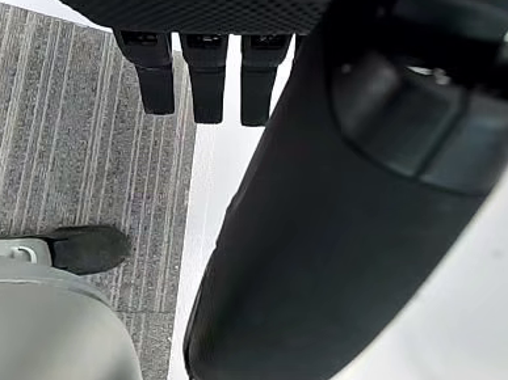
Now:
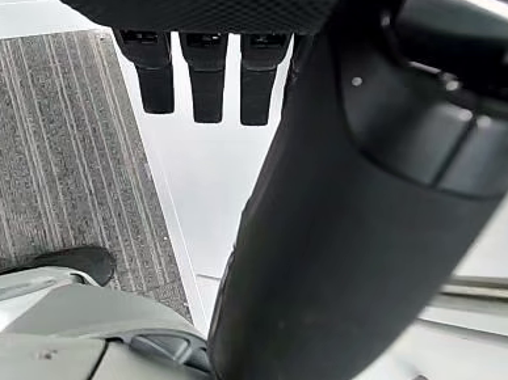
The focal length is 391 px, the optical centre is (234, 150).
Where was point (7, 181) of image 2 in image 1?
[62, 159]
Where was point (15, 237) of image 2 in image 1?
[47, 213]
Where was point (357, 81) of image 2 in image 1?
moved
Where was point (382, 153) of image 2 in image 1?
on the gripper
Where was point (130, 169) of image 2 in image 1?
[171, 190]
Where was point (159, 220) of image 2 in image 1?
[178, 248]
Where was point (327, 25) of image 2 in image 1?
on the gripper
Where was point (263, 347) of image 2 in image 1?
on the gripper
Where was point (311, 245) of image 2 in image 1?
on the gripper
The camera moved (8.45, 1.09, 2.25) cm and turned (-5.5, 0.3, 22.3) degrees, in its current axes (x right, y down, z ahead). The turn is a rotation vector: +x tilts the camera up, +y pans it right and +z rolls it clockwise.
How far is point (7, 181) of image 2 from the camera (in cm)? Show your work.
Match in image 1: (62, 159)
Lens distortion: small
Without the rotation = (62, 159) rotated by (5.5, -0.3, -22.3) degrees = (70, 187)
Disparity in x = 70 − 7 = 63 px
Pixels from centre = 70 − 234 = -164 px
Depth = (focal length × move right − pixels from centre × move ahead) / disparity = (391 × 8.45 − (-164) × 2.25) / 63 = (3303.95 − (-369)) / 63 = 3672.95 / 63 = 58.3 cm
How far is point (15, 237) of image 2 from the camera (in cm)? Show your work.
Match in image 1: (47, 213)
Lens distortion: small
Without the rotation = (47, 213) rotated by (5.5, -0.3, -22.3) degrees = (78, 241)
Disparity in x = 78 − 15 = 63 px
Pixels from centre = 78 − 234 = -156 px
Depth = (focal length × move right − pixels from centre × move ahead) / disparity = (391 × 8.45 − (-156) × 2.25) / 63 = (3303.95 − (-351)) / 63 = 3654.95 / 63 = 58.0 cm
